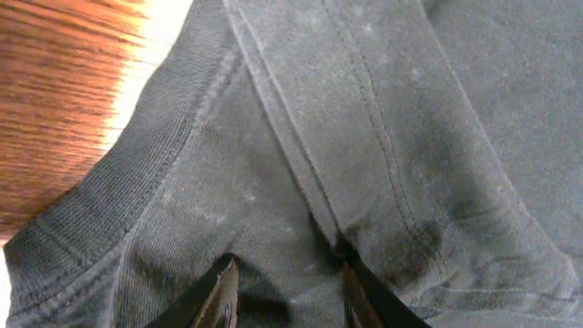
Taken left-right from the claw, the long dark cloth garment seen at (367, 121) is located 3 centimetres to the right.
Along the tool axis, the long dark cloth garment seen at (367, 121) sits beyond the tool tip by 3 centimetres.
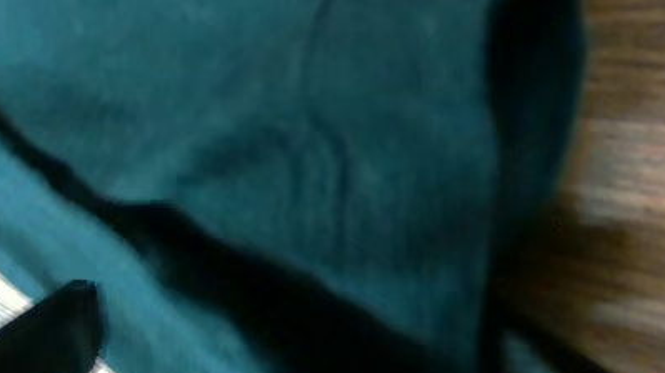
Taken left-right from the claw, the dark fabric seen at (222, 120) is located 1 centimetre to the left.
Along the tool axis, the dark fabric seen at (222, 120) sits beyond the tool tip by 2 centimetres.
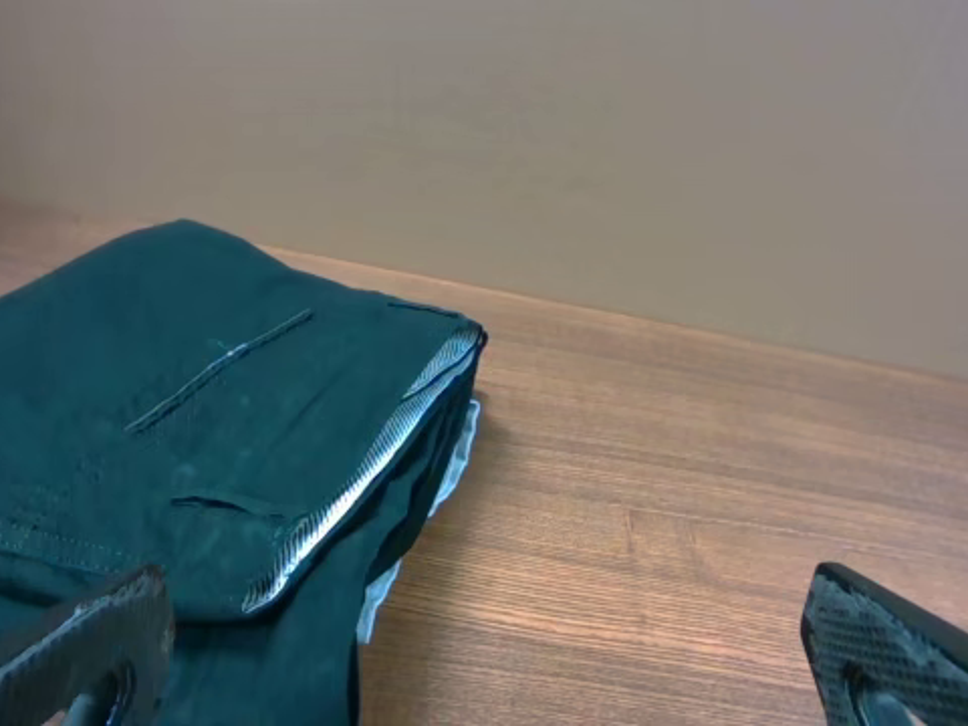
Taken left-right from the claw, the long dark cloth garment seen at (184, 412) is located 13 centimetres to the left.
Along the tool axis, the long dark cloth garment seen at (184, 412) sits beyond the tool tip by 17 centimetres.
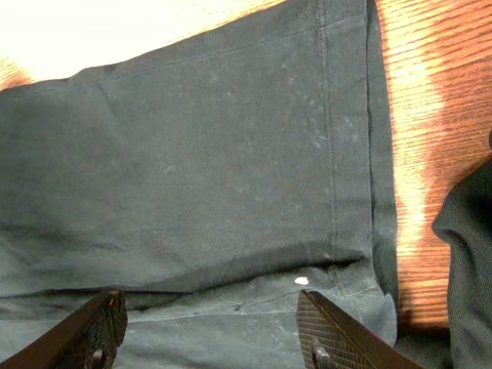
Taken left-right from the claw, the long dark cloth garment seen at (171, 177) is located 3 centimetres to the left.
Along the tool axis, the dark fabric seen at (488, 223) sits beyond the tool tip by 8 centimetres.
